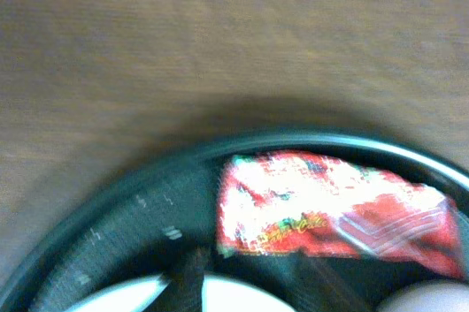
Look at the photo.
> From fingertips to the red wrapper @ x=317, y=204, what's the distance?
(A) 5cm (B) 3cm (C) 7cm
C
